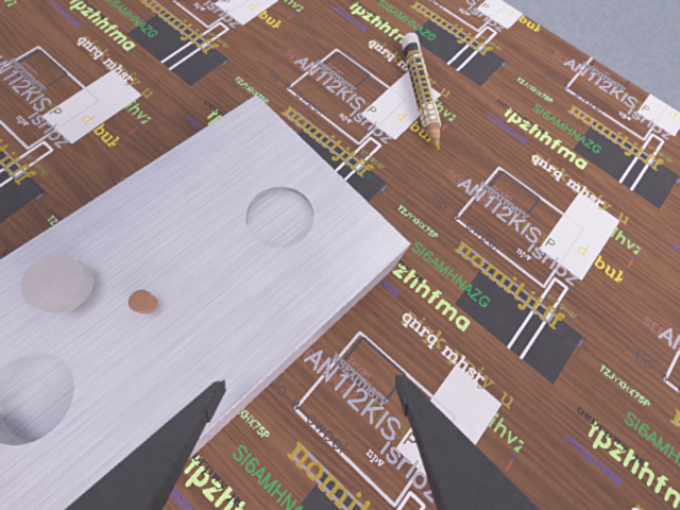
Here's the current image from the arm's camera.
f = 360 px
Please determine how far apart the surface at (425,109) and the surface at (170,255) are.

20.6 cm.

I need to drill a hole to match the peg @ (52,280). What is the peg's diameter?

2.7 cm.

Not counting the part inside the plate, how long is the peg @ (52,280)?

0.8 cm.

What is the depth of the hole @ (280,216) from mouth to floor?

0.4 cm.

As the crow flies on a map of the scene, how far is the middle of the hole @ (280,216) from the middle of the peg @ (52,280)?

11.0 cm.

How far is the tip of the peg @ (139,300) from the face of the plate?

0.7 cm.

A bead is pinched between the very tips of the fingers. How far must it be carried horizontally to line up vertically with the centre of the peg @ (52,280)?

12.9 cm.

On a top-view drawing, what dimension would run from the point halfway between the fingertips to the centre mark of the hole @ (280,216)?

8.7 cm.

